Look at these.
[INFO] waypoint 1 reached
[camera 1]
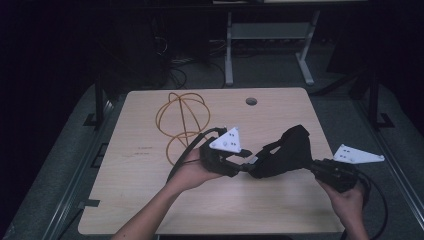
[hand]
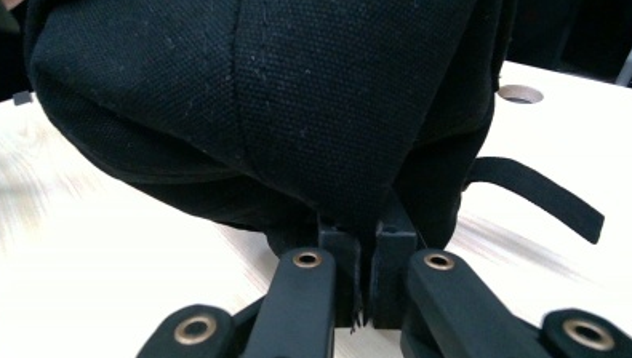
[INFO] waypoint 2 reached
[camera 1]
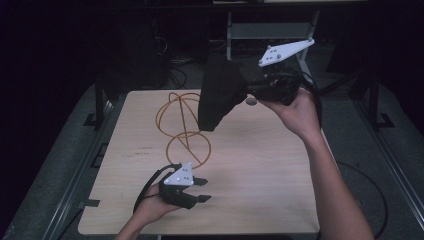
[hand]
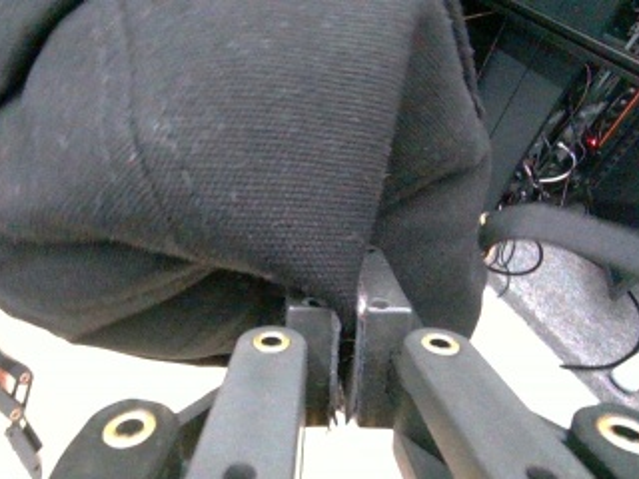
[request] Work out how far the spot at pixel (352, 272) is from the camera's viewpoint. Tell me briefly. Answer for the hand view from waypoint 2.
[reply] 8.1 cm.
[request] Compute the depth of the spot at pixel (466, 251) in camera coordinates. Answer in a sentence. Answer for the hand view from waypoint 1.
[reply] That's 24.3 cm.
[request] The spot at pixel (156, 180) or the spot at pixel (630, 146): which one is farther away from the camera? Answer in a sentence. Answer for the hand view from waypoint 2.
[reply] The spot at pixel (630, 146) lies farther out.
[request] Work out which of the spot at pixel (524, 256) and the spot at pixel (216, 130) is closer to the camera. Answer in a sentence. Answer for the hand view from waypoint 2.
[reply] The nearer one is the spot at pixel (216, 130).
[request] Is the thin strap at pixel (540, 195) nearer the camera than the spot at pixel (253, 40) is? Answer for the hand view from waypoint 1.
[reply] No
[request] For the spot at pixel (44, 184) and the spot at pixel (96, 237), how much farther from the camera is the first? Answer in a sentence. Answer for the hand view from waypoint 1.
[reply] I'd say 6.2 cm.
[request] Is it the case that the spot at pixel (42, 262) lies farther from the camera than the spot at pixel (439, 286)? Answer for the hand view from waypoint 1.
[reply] Yes
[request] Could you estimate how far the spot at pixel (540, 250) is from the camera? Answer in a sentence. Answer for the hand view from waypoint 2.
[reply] The spot at pixel (540, 250) sits about 177.9 cm away.
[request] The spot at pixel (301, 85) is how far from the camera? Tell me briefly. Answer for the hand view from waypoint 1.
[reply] 6.5 cm from the camera.
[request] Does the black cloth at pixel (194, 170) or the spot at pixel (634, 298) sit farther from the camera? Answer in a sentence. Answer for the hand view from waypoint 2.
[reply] It would be the spot at pixel (634, 298).
